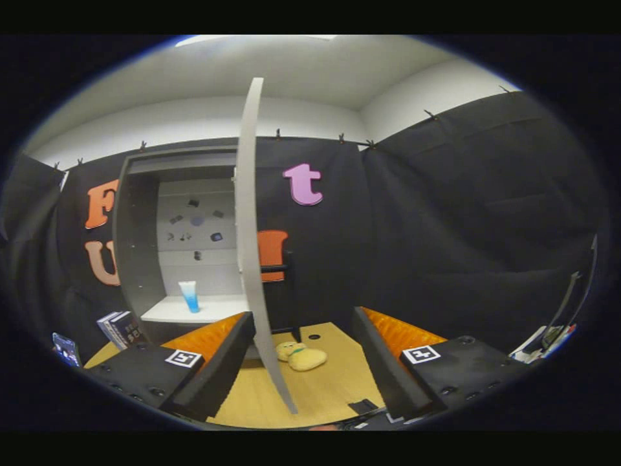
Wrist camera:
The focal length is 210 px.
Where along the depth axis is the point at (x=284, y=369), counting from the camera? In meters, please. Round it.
0.61

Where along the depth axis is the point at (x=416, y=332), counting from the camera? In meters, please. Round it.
0.10

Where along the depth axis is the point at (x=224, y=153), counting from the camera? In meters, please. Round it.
0.67

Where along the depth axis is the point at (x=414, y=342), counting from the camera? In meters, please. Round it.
0.09

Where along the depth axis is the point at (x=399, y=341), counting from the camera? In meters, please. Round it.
0.09

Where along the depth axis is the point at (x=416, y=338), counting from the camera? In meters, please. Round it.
0.09

